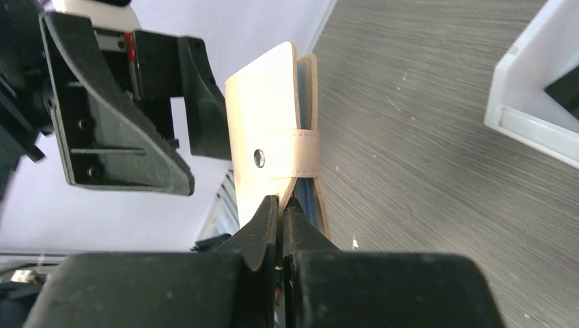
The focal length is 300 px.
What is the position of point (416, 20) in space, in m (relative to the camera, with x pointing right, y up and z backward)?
(0.185, 0.209, -0.415)

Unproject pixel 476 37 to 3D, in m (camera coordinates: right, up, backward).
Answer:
(0.225, 0.154, -0.345)

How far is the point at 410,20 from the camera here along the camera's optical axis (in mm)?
423

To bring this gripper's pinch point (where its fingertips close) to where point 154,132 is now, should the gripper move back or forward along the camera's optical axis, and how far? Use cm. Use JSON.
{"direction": "forward", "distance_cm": 1.9}

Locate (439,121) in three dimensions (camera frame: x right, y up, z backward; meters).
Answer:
(0.187, 0.056, -0.358)

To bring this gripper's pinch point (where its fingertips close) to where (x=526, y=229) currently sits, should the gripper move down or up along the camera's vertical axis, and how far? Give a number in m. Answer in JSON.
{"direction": "down", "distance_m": 0.039}

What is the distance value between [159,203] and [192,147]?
20.08 inches

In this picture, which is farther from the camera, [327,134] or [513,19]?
[327,134]

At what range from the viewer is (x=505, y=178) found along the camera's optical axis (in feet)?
0.962

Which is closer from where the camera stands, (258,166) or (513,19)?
(258,166)

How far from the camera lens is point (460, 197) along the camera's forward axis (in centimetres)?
32.2

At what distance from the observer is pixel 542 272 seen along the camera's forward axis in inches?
10.13

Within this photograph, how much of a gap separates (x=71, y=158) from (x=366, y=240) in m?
0.346

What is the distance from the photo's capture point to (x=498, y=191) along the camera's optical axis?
295mm

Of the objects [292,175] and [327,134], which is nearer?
[292,175]

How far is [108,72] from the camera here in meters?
0.166

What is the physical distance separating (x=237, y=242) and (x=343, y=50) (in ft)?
1.654

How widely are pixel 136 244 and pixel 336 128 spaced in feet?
1.879

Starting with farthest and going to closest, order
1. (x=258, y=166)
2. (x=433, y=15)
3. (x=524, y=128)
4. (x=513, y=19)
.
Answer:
(x=433, y=15)
(x=513, y=19)
(x=524, y=128)
(x=258, y=166)

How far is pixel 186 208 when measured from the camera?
2.455ft

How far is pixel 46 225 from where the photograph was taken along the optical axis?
60.3 cm

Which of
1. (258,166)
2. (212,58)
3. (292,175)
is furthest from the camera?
(212,58)

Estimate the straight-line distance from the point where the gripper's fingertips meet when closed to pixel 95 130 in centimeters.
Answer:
12.3

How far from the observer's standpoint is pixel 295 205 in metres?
0.127

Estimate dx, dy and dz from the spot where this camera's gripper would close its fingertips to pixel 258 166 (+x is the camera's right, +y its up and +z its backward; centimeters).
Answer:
(-1.1, 1.9, -0.2)

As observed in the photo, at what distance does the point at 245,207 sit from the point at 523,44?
26.0 centimetres

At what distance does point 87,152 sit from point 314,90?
0.456 feet
